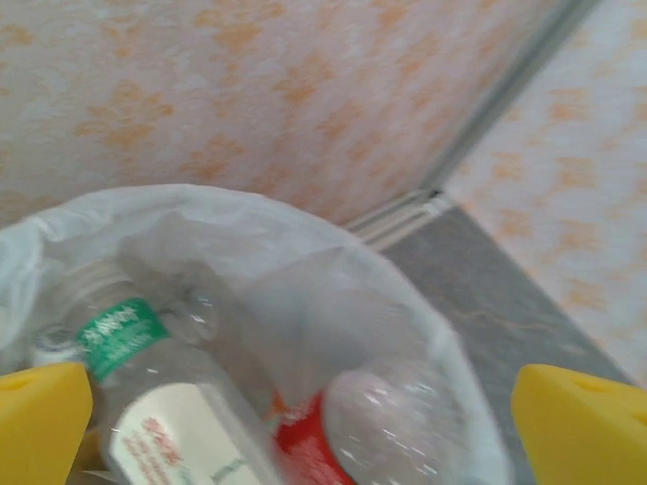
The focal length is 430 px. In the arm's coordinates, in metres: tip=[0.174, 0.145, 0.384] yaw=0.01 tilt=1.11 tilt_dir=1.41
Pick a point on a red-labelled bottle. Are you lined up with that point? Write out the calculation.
Red-labelled bottle: pixel (306, 453)
Where the gripper would land if it went straight down: (223, 453)
Gap right in the picture ~ 0.042 m
Gap up in the picture ~ 0.004 m
Picture right, in the arm's axes = (cos(yaw), sin(yaw)) = (cos(0.01), sin(0.01)) = (1.000, 0.010)
Picture up, in the arm's axes = (-sin(yaw), cos(yaw)) = (-0.010, 1.000)
Move = gap right * picture right + gap up * picture up = 0.042 * (1.000, 0.010) + 0.004 * (-0.010, 1.000) = (0.042, 0.004) m
Target = tip + move = (0.174, 0.145) + (0.042, 0.004) = (0.216, 0.149) m
Length of the move = sqrt(0.042**2 + 0.004**2) = 0.042 m
Lined up (within 0.02 m)? 0.042 >= 0.02, so no
